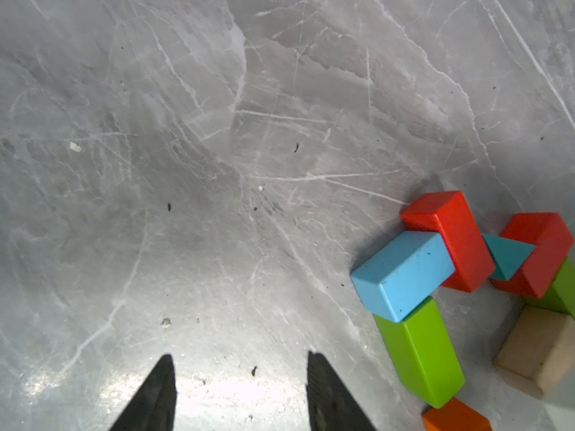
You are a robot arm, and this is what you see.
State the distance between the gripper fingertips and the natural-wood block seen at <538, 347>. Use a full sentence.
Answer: From the end effector fingertips to the natural-wood block seen at <538, 347> it is 26cm.
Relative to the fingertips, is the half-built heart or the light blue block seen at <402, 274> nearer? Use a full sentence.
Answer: Of the half-built heart and the light blue block seen at <402, 274>, the one closer to the gripper's fingertips is the light blue block.
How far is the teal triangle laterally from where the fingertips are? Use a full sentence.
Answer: Relative to the jaws, the side-to-side position of the teal triangle is 18cm to the right.
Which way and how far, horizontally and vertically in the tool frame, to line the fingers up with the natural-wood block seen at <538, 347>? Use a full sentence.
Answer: The sideways and vertical offset from the gripper's axis to the natural-wood block seen at <538, 347> is 22cm to the right and 11cm down.
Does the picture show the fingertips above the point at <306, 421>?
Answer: Yes.
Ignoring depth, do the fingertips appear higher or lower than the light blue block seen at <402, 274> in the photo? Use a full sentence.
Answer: In the photo, the fingertips appear lower than the light blue block seen at <402, 274>.
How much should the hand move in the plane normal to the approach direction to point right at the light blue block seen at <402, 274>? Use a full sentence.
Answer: Aligning the claw with the light blue block seen at <402, 274> in the gripper frame takes 9cm to the right and 3cm down.
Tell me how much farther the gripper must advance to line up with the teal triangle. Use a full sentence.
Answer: Measured along the approach axis, the fingertips are short of the teal triangle by 10cm.
